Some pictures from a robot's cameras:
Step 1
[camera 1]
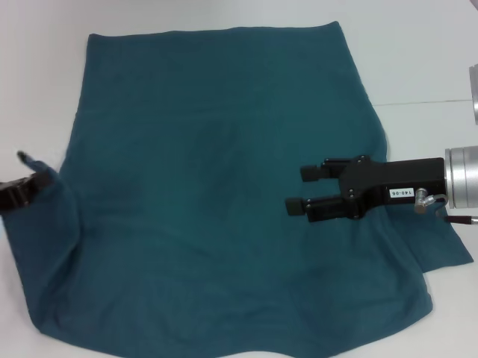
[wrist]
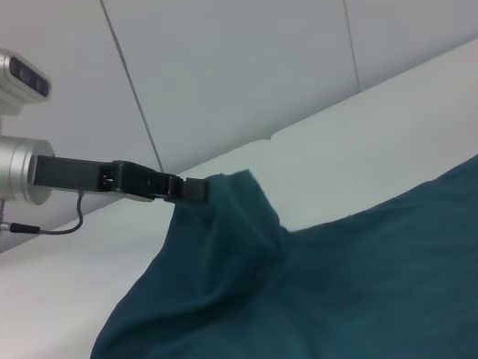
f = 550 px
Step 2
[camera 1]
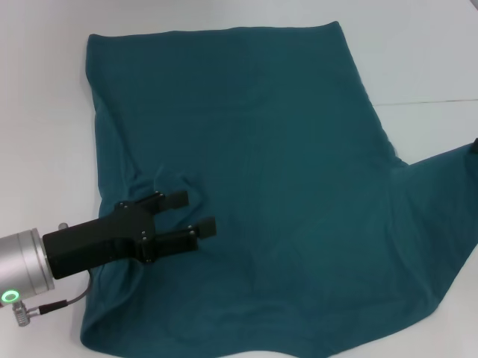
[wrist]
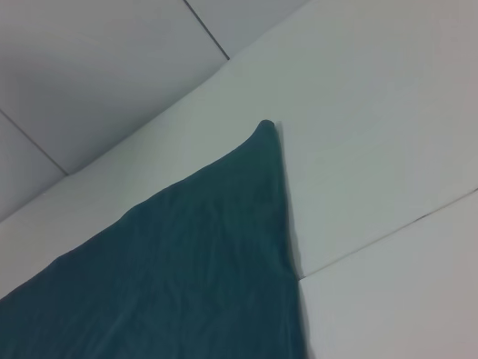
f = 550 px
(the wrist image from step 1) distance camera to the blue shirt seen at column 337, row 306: 459 mm
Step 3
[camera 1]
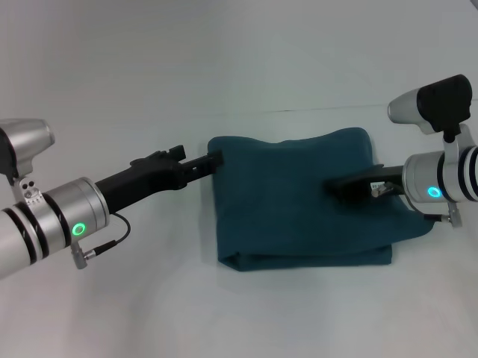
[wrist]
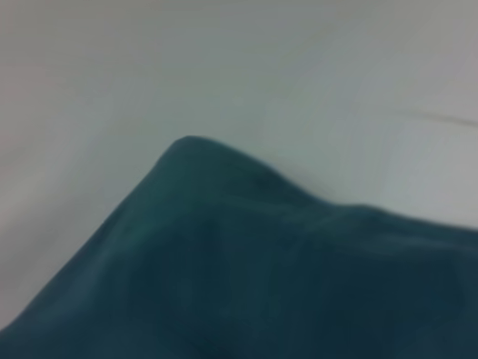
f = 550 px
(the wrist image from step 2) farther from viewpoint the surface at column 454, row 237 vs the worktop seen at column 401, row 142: the worktop seen at column 401, row 142
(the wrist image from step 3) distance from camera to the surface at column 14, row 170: 381 mm
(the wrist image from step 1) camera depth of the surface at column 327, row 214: 623 mm
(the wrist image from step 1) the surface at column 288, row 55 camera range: 913 mm
